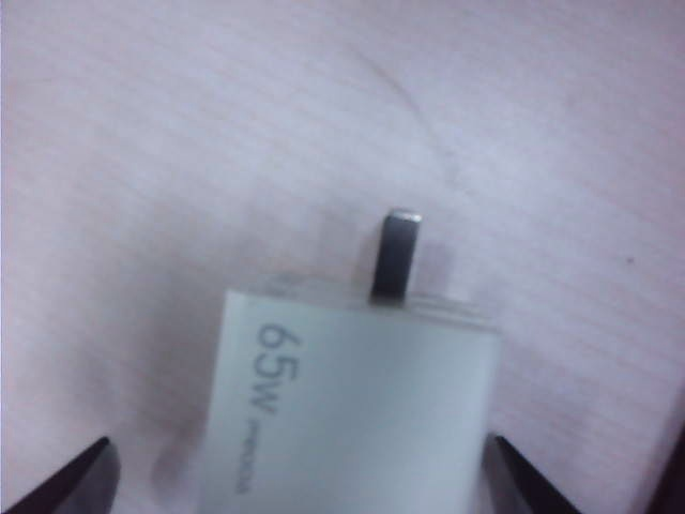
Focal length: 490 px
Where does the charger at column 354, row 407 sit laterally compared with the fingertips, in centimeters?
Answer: right by 1.0 cm
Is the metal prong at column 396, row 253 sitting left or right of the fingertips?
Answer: right
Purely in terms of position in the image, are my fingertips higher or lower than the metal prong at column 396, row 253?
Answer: lower
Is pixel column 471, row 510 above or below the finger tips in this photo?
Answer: below
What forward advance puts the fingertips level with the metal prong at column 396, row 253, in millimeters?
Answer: 18 mm
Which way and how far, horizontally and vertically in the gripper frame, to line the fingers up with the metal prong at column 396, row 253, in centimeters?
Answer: right by 1.8 cm and up by 3.3 cm
